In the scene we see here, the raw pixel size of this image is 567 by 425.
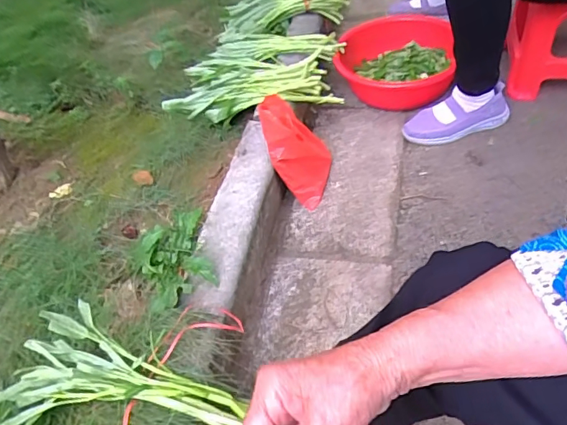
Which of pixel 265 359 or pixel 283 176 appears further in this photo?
pixel 283 176

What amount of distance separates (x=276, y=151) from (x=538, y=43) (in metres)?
0.70

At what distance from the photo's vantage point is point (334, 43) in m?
1.36

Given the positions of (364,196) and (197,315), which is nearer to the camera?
(197,315)

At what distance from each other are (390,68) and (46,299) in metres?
1.06

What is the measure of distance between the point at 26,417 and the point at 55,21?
1583 mm

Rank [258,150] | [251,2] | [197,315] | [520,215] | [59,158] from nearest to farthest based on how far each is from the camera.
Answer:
[197,315] → [520,215] → [258,150] → [59,158] → [251,2]

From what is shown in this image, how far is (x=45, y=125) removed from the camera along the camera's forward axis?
1.47 metres

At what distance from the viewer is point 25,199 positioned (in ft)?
3.92

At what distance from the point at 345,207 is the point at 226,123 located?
0.42 metres

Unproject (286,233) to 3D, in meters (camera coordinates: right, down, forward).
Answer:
(0.007, 0.047, 1.076)

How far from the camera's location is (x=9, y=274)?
1.02 meters

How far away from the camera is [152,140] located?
1.28m

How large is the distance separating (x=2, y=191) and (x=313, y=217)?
770 mm

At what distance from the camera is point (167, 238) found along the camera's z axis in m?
0.90

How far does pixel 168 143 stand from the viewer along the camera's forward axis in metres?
1.25

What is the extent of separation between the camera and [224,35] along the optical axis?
1.66m

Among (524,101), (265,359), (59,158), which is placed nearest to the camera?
(265,359)

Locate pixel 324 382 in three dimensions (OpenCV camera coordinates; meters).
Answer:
(0.026, 0.107, 0.298)

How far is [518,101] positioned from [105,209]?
1053mm

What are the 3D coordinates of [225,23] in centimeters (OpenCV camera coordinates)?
(-20.5, -68.0, 172.1)

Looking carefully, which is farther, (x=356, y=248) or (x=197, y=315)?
(x=356, y=248)

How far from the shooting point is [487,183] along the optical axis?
1054 millimetres
